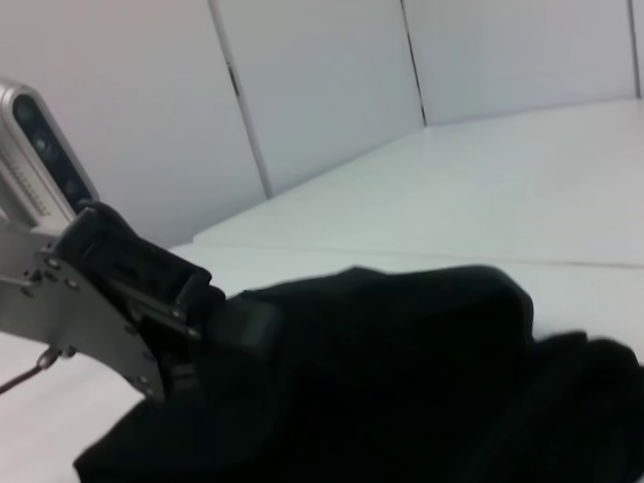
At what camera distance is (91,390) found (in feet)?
1.585

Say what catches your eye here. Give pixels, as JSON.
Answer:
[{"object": "shirt", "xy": [403, 372]}]

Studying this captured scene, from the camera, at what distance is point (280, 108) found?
1.027 m

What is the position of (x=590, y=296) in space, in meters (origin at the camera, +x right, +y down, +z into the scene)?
(0.175, 0.036, 0.410)

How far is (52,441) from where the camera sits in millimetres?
422

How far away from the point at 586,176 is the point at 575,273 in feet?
0.816

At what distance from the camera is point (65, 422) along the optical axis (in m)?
0.443

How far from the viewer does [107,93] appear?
865mm

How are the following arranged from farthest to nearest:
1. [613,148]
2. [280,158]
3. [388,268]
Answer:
[280,158] → [613,148] → [388,268]

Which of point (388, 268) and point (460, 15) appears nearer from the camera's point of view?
point (388, 268)

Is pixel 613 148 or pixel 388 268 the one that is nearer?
pixel 388 268

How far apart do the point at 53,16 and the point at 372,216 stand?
499mm

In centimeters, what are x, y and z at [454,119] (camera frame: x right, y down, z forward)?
(24.3, -23.8, 117.7)

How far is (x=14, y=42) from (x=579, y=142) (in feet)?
2.424

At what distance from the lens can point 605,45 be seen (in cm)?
93.3

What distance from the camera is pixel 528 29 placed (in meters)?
1.004

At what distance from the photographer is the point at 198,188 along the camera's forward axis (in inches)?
37.83

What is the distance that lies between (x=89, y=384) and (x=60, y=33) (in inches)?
21.05
